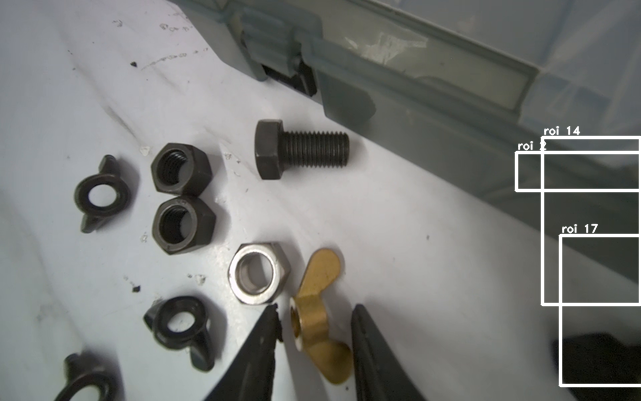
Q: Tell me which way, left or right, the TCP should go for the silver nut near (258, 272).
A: left
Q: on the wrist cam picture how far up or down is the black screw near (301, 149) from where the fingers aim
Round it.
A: 6 cm up
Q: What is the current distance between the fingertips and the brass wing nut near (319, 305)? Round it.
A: 1 cm
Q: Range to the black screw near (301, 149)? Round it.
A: 10 cm
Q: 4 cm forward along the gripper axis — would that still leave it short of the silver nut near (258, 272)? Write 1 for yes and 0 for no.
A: 0
